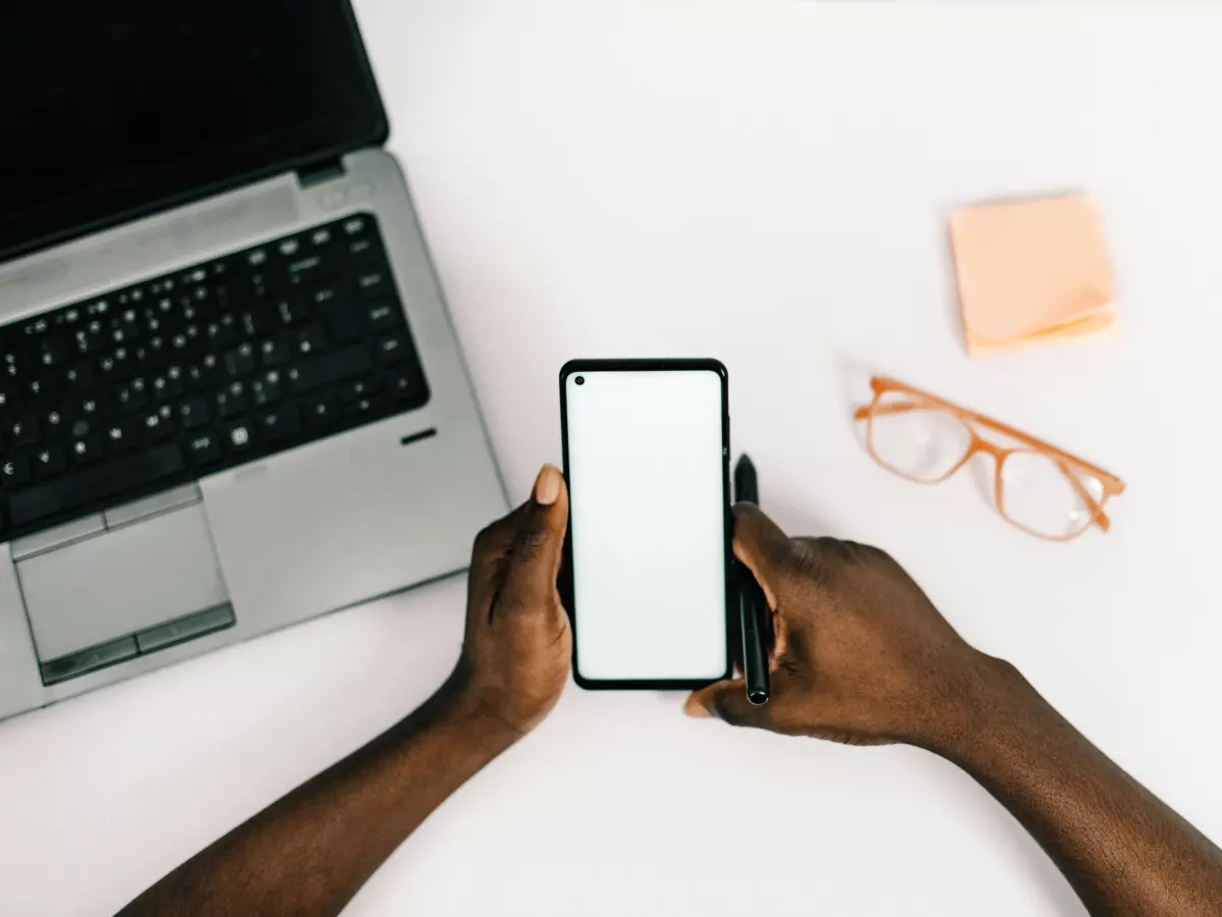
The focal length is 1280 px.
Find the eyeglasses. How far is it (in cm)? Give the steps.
Position in the image: (1019, 470)
Endpoints: (857, 409), (1110, 524)
Size in pixels = sqrt((1110 - 857)^2 + (524 - 409)^2) = 278 px
Actual size ≈ 14.9 cm
Distance = focal length * actual size / size in pixels = 1280 * 14.9 / 278 = 68.6 cm
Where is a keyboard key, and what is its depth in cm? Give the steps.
Position in the image: (94, 483)
Endpoints: (11, 511), (181, 454)
Size in pixels = sqrt((181 - 11)^2 + (511 - 454)^2) = 179 px
Actual size ≈ 9.5 cm
Distance = focal length * actual size / size in pixels = 1280 * 9.5 / 179 = 67.9 cm
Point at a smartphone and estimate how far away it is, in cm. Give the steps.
Position in the image: (648, 521)
Endpoints: (643, 360), (653, 687)
Size in pixels = sqrt((653 - 643)^2 + (687 - 360)^2) = 327 px
Actual size ≈ 15.5 cm
Distance = focal length * actual size / size in pixels = 1280 * 15.5 / 327 = 60.7 cm
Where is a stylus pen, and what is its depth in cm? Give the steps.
Position in the image: (752, 599)
Endpoints: (744, 454), (757, 702)
Size in pixels = sqrt((757 - 744)^2 + (702 - 454)^2) = 248 px
Actual size ≈ 11.8 cm
Distance = focal length * actual size / size in pixels = 1280 * 11.8 / 248 = 60.9 cm
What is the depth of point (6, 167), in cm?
65.9
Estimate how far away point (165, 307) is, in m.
0.686
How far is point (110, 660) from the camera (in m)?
0.669
